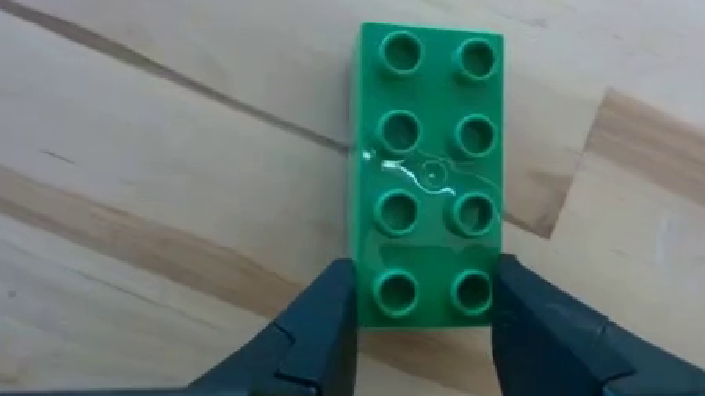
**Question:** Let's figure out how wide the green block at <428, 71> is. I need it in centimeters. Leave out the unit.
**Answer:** 3.1

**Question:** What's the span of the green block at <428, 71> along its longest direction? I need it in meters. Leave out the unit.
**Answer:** 0.061

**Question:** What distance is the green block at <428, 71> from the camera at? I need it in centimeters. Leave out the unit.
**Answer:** 10.6

